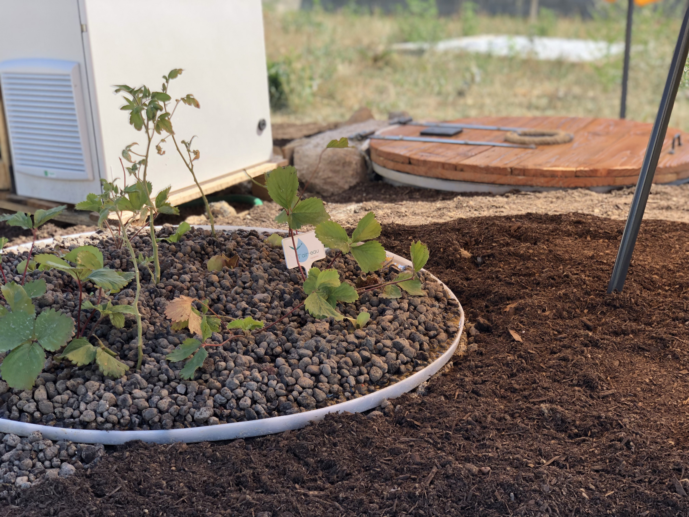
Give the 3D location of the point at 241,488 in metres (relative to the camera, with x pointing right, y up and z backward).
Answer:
(-0.24, -0.53, -1.46)

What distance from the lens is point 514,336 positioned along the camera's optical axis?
2115 millimetres

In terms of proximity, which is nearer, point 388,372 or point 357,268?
point 388,372

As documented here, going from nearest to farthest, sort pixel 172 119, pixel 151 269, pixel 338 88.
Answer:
pixel 151 269 < pixel 172 119 < pixel 338 88

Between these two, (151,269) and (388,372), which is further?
(151,269)

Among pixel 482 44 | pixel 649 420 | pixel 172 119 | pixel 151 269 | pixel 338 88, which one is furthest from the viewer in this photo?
pixel 482 44

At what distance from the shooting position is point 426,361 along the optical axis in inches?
76.4

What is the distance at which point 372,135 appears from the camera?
4746 mm

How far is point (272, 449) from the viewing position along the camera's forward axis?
1.59 m

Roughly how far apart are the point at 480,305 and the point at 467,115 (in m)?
5.11

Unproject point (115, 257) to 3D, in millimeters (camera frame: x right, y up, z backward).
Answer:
(-825, 4, -2293)

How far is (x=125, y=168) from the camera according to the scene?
248 cm

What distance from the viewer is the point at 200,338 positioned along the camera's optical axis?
5.89 ft

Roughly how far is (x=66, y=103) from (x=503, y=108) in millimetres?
5407

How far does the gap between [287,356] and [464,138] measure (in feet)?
10.2

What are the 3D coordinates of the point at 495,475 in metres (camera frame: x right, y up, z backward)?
(0.35, -0.50, -1.47)

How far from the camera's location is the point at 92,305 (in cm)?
178

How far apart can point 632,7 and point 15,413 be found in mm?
4725

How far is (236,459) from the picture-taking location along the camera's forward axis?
154 centimetres

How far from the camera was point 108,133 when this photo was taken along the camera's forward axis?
3.10 m

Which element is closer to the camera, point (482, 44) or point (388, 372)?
point (388, 372)

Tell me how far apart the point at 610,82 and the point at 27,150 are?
732 centimetres

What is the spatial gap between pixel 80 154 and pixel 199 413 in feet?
6.52
